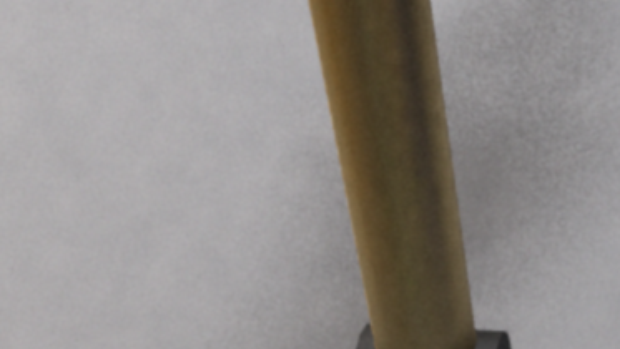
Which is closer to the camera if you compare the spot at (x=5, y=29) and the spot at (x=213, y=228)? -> The spot at (x=213, y=228) is nearer.
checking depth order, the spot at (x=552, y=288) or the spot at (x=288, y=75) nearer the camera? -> The spot at (x=552, y=288) is closer.
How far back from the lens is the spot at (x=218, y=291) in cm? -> 85.4 cm, roughly.
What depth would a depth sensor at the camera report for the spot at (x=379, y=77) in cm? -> Looks like 52.6 cm.
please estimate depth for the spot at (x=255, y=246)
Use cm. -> Approximately 87.5 cm.
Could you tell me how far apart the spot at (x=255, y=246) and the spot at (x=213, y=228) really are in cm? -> ~3.2 cm
